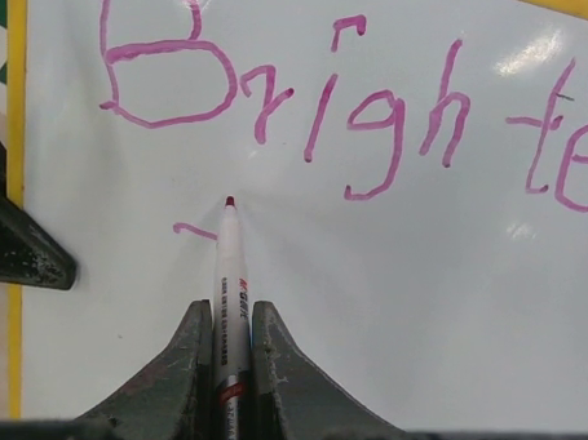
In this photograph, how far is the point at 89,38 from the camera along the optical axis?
0.180 metres

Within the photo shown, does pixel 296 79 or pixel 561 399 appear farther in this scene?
pixel 561 399

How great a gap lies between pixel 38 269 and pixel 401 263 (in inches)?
5.51

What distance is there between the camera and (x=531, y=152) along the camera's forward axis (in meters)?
0.187

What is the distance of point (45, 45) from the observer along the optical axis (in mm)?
182

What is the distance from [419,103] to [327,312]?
0.290ft

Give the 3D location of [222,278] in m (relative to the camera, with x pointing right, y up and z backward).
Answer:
(-0.020, -0.016, -0.155)

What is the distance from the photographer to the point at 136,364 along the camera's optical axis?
24.7 cm

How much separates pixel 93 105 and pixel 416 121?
0.360 feet

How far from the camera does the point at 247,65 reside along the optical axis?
180 mm

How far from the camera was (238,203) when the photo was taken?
0.204 metres

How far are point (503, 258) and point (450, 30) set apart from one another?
0.273ft

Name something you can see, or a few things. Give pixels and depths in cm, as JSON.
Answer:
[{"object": "whiteboard", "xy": [481, 311], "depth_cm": 21.7}]

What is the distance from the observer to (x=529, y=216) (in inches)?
7.76

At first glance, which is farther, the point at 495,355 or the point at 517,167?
the point at 495,355

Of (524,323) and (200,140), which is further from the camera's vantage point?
(524,323)

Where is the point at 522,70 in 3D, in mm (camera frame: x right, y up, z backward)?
(69, 45, -175)

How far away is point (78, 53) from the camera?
0.600 feet
